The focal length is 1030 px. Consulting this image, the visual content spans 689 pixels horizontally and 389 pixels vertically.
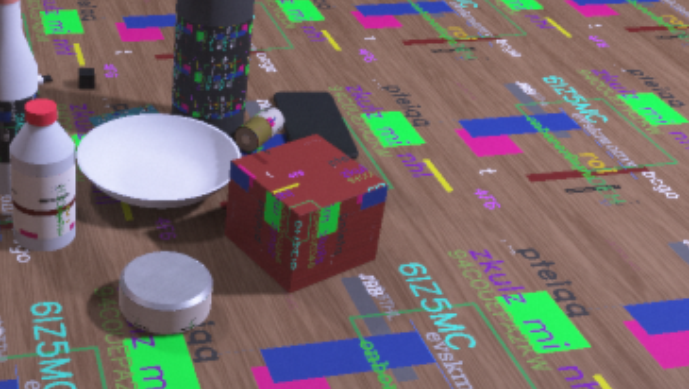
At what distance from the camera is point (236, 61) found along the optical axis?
115.0cm

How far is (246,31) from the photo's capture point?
1.141 m

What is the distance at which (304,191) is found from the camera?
0.977 meters

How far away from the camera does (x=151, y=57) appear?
1376mm

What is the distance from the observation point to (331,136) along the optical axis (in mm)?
1237

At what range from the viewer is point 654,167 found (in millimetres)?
1288

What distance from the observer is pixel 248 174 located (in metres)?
0.990

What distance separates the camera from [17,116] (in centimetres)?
101.6

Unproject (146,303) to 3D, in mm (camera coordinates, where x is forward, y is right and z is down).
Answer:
(900, -174, 96)

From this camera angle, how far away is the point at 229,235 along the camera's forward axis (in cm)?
104.9
